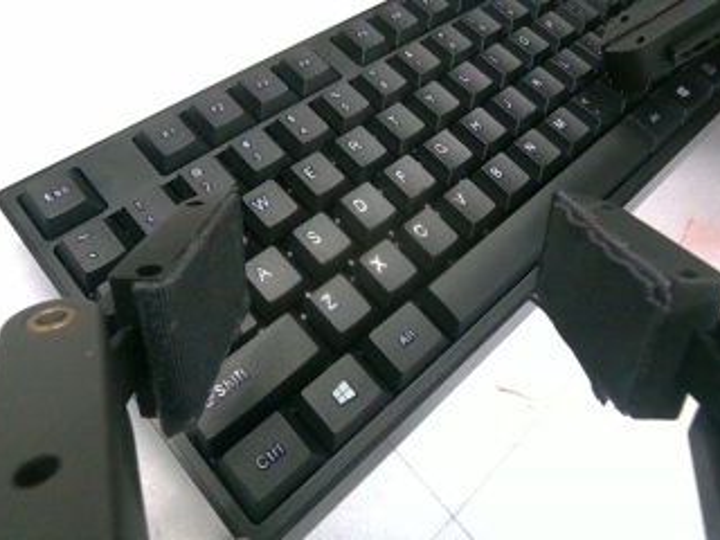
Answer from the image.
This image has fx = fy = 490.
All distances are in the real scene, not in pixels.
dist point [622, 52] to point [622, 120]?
1.1in
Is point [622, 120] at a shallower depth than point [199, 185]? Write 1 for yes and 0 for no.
0
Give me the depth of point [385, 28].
7.6in
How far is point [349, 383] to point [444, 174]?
3.1in
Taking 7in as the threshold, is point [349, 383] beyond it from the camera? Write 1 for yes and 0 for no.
0
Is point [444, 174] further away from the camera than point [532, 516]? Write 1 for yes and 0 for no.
1
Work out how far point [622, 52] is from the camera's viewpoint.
7.0in
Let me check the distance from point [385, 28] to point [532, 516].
7.1in
